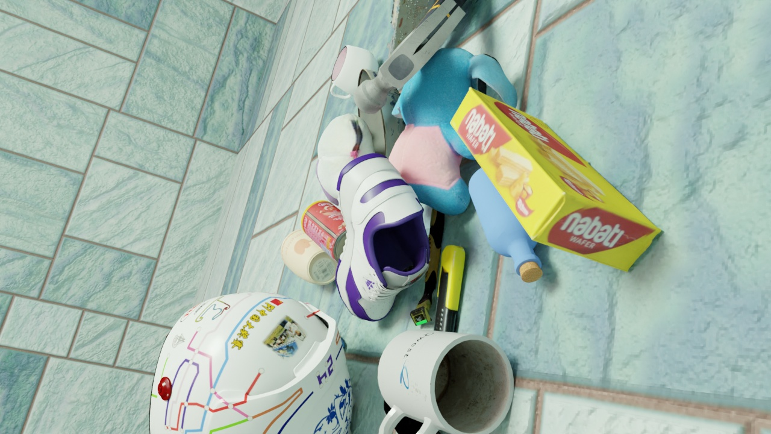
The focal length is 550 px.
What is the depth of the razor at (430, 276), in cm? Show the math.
Edge pixels: (437, 211), (419, 325)
Real size across the view ≈ 13.4 cm
Size in the image = √((437 - 419)² + (325 - 211)²) = 115 px
Distance = focal length · real size / size in the image = 550 · 13.4 / 115 = 64.1 cm
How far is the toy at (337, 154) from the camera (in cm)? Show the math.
Edge pixels: (364, 122), (321, 186)
Real size across the view ≈ 12.2 cm
Size in the image = √((364 - 321)² + (186 - 122)²) = 77 px
Distance = focal length · real size / size in the image = 550 · 12.2 / 77 = 87.1 cm
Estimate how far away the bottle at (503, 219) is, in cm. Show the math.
Edge pixels: (469, 180), (540, 278)
Real size across the view ≈ 11.1 cm
Size in the image = √((540 - 469)² + (278 - 180)²) = 121 px
Distance = focal length · real size / size in the image = 550 · 11.1 / 121 = 50.5 cm
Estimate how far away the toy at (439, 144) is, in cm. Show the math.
Edge pixels: (490, 56), (421, 202)
Real size across the view ≈ 19.3 cm
Size in the image = √((490 - 421)² + (202 - 56)²) = 161 px
Distance = focal length · real size / size in the image = 550 · 19.3 / 161 = 65.9 cm
